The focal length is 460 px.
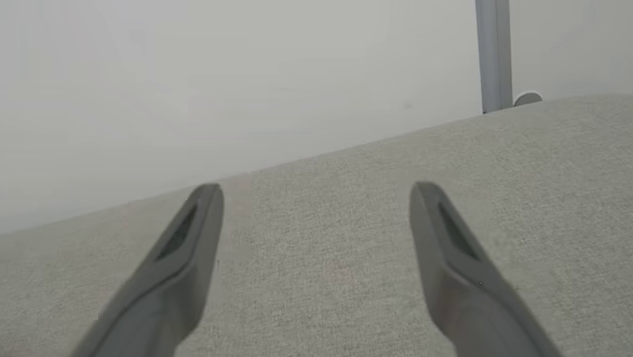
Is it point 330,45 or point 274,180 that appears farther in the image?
point 330,45

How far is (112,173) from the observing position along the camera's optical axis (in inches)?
24.34

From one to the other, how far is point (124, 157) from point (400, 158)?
0.38 meters

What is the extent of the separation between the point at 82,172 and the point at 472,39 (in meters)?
0.54

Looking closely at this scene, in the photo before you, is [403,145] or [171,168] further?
[171,168]

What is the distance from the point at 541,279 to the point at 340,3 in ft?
1.29

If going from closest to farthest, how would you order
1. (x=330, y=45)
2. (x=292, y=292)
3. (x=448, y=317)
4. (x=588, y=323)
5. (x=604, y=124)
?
(x=448, y=317), (x=588, y=323), (x=292, y=292), (x=604, y=124), (x=330, y=45)

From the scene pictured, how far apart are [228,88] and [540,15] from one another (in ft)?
1.46

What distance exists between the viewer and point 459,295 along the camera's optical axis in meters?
0.08

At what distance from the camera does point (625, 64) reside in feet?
2.25

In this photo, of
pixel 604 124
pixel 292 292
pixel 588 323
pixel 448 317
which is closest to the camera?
pixel 448 317

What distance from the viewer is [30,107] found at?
0.56 m

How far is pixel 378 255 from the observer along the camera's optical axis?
320 mm

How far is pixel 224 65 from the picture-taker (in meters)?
0.57

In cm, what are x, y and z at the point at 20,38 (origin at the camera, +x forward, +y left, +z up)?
(51.9, 34.8, 16.3)

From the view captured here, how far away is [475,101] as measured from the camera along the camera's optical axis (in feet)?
2.07

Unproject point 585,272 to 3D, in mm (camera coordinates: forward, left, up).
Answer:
(276, -154, -53)

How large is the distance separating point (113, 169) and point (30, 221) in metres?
0.14

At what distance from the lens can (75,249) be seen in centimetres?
41.7

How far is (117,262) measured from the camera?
38.0cm

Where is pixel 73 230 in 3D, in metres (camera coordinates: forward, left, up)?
(0.451, 0.233, -0.049)

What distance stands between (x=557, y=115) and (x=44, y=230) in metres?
0.51

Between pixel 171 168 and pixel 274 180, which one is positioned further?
pixel 171 168
